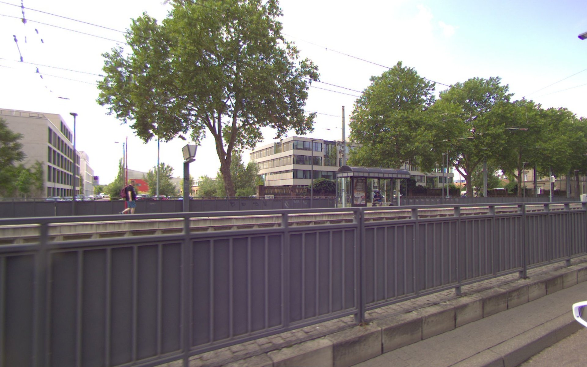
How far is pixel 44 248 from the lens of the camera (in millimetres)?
9153

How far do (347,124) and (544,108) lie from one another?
27.5 meters

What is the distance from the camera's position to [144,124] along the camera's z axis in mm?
21526

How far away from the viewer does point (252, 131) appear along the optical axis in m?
34.2

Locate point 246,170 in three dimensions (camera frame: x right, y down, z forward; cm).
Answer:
(-810, -242, 5002)

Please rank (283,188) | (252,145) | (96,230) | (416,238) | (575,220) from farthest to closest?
(283,188)
(252,145)
(96,230)
(575,220)
(416,238)

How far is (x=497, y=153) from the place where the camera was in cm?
4551

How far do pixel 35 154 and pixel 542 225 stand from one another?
221 feet

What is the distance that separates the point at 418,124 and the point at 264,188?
64.6 ft

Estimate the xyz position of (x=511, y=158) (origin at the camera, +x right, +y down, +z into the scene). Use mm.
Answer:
(37920, -4625, 52988)

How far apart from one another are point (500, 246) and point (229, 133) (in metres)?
29.8

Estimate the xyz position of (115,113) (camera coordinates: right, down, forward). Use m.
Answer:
(-12.90, -4.98, 21.50)

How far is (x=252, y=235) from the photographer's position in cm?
1243

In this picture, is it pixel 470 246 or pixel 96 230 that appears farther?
pixel 96 230

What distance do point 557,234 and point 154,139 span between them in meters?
27.1

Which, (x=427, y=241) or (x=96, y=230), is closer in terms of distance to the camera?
(x=427, y=241)

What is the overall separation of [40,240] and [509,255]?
41.4ft

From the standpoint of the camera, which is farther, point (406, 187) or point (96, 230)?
point (406, 187)

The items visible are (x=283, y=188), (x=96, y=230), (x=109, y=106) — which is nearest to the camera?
(x=96, y=230)

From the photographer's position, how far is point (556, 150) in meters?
46.9

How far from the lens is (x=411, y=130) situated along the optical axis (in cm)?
3389

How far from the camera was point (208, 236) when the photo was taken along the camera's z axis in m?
11.6

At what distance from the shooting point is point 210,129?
28216mm
